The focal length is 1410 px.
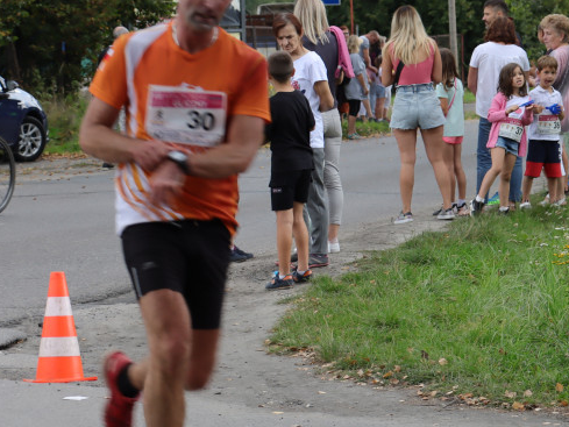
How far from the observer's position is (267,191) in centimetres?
1748

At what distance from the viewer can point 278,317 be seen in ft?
31.2

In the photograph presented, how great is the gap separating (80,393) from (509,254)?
4.38 meters

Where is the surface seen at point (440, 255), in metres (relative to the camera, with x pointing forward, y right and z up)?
(10.93, 1.21, -0.33)

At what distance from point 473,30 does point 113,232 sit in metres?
49.5

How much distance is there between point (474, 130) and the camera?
28330 mm

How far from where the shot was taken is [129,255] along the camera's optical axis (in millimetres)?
4995

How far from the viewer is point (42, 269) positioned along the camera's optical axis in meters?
11.4

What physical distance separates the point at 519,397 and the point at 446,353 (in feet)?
2.98

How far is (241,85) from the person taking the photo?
506 cm

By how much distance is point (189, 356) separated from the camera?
16.3 ft

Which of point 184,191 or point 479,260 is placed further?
point 479,260

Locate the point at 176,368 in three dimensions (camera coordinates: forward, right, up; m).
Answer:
(4.94, -0.38, -0.54)

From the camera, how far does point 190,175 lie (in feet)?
16.0

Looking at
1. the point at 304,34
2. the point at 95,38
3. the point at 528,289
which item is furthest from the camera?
the point at 95,38

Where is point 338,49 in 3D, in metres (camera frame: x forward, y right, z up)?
(12.48, 0.47, 1.45)

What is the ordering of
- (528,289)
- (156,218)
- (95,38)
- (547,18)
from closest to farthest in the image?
1. (156,218)
2. (528,289)
3. (547,18)
4. (95,38)

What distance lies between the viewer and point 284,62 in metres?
10.0

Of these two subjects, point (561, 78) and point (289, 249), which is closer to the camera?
point (289, 249)

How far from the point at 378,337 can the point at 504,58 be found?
227 inches

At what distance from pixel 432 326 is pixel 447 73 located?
5.37 m

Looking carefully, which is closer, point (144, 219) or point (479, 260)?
point (144, 219)

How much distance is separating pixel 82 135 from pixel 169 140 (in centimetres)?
34
